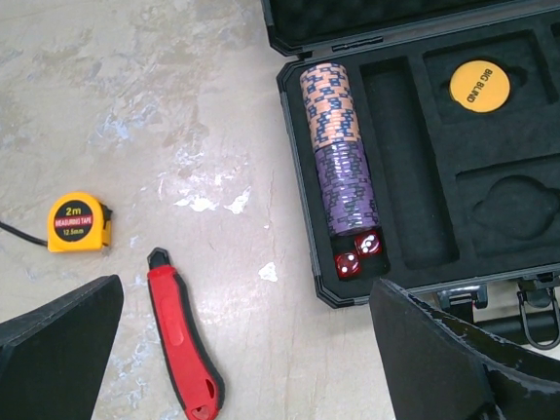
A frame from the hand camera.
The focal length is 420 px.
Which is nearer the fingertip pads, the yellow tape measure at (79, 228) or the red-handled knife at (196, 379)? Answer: the red-handled knife
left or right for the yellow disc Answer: right
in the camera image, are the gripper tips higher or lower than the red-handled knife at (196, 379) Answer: higher
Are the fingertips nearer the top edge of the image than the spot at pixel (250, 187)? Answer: no
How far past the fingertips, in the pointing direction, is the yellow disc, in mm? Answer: approximately 236 mm
